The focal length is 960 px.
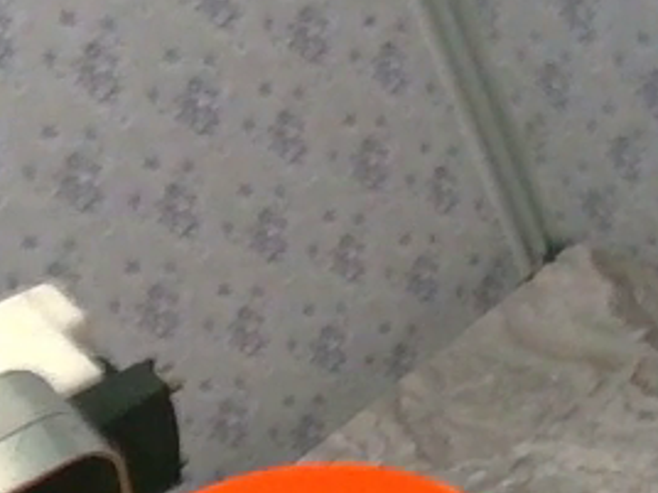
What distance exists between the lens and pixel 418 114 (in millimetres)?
888

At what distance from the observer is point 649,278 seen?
0.831 metres

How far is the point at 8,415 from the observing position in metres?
0.126

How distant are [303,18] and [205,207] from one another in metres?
0.180

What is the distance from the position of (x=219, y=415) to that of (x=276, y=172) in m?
0.222

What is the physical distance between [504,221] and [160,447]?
2.746 feet

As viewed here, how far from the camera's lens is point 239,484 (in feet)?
0.307

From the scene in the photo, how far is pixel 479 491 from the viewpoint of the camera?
0.696 meters

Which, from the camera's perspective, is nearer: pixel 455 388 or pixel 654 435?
pixel 654 435

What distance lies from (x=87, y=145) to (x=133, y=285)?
12.2cm

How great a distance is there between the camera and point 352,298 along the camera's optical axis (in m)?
0.894

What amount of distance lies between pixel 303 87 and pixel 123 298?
0.236 metres

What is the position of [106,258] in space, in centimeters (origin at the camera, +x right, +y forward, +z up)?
(-18.1, 77.1, -1.0)

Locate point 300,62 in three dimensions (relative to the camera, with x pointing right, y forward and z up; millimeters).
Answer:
(-25, 822, 156)

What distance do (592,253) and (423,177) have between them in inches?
6.69

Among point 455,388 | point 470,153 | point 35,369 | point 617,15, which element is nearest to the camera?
point 35,369

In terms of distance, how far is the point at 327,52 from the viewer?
832mm

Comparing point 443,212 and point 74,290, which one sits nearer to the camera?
point 74,290

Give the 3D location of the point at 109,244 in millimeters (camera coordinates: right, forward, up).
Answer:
(-178, 769, 2)

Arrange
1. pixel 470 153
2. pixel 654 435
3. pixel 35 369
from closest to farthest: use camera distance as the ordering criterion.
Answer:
pixel 35 369
pixel 654 435
pixel 470 153

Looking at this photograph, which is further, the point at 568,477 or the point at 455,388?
the point at 455,388

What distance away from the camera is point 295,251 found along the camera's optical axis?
855 mm

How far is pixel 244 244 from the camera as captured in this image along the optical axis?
2.718 ft
